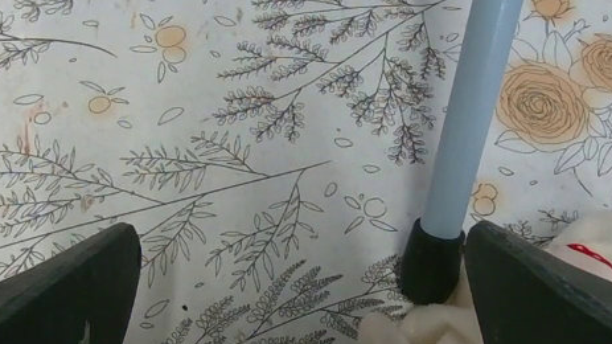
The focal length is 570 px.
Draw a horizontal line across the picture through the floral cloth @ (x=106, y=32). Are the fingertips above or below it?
Below

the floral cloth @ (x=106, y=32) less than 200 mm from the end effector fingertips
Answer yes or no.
Yes

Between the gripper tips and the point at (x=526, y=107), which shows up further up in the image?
The point at (x=526, y=107)

